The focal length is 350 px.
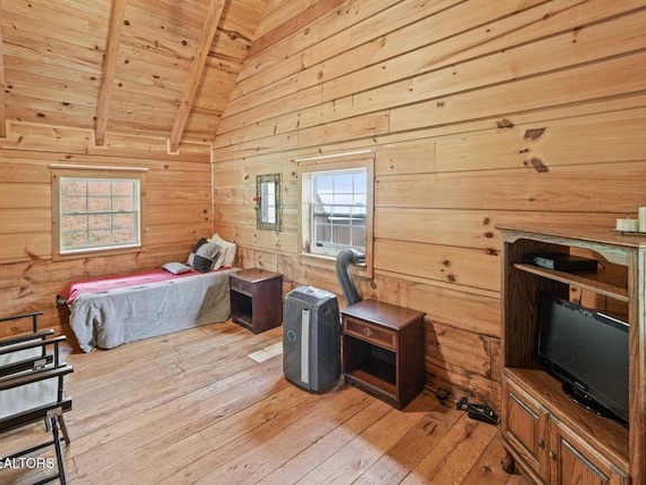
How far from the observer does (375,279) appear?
3.03m

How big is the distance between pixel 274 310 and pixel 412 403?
192 centimetres

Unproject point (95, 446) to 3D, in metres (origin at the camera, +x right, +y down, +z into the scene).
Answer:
(-1.35, 1.21, 2.06)

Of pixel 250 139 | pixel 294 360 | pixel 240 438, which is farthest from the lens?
pixel 250 139

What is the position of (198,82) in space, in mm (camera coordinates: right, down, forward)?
(-1461, -1867, 4078)

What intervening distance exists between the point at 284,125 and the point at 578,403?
3391 millimetres

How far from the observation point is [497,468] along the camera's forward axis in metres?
1.92

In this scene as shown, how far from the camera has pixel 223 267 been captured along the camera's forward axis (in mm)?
4605

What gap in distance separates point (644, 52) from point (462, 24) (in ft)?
3.38

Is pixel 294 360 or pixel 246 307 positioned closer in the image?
pixel 294 360

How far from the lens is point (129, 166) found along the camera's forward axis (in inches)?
172

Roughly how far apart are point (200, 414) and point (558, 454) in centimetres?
206

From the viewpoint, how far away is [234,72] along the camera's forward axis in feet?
14.4

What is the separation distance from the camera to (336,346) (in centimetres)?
280

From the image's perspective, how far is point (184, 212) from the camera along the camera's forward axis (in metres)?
4.92

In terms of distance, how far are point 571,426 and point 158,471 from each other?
2.01 metres

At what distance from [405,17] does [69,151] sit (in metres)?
3.81

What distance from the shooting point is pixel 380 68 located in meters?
2.86

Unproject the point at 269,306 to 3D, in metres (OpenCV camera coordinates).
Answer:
(-0.60, 0.71, 3.94)

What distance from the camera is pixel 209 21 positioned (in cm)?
358

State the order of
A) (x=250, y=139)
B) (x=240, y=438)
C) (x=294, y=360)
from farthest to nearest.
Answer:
(x=250, y=139), (x=294, y=360), (x=240, y=438)

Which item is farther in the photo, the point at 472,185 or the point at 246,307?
the point at 246,307

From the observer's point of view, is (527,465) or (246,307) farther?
(246,307)
